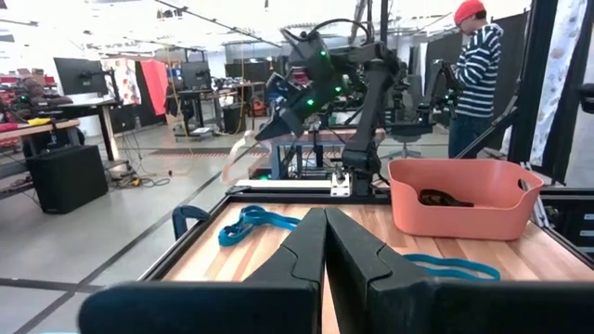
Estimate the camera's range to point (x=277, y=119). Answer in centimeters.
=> 60.8
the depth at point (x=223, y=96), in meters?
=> 5.593
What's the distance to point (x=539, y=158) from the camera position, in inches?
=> 110.1
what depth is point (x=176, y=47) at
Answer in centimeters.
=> 519.8
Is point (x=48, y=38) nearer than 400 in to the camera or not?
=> Yes
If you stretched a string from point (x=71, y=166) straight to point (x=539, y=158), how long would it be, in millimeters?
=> 4623
